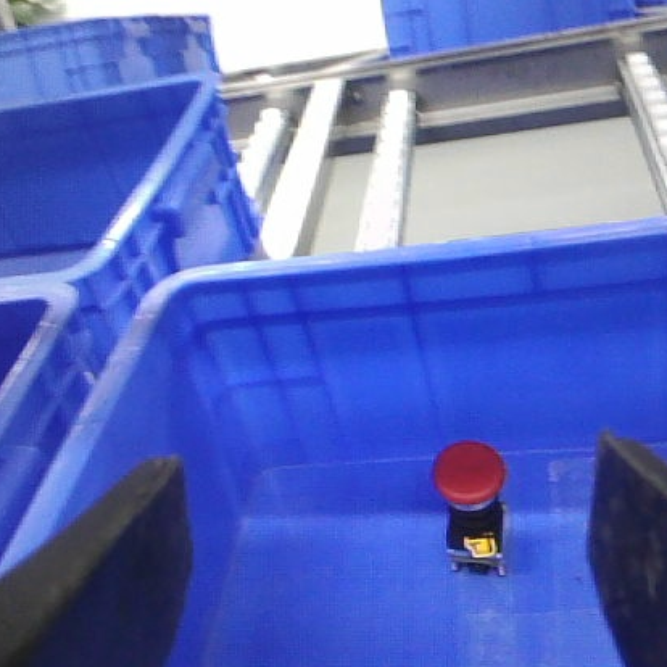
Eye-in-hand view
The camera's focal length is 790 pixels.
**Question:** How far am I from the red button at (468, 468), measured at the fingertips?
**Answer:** Around 30.9cm

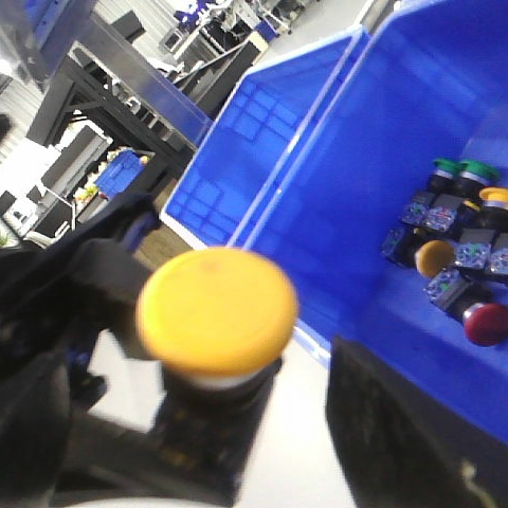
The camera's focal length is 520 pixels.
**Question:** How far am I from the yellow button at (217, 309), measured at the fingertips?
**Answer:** Around 1.8cm

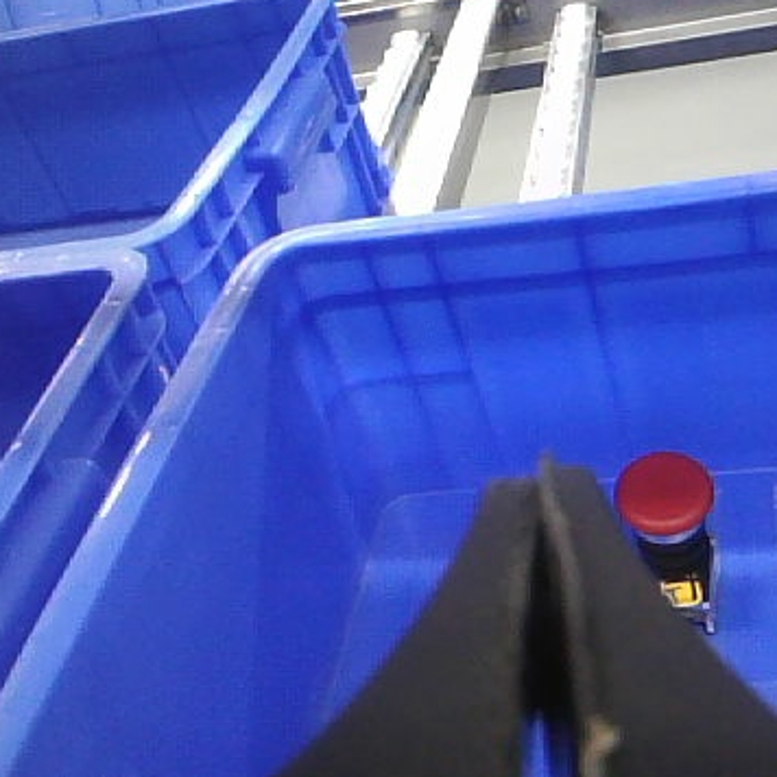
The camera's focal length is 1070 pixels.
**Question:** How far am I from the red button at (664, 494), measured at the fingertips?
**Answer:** Around 31.4cm

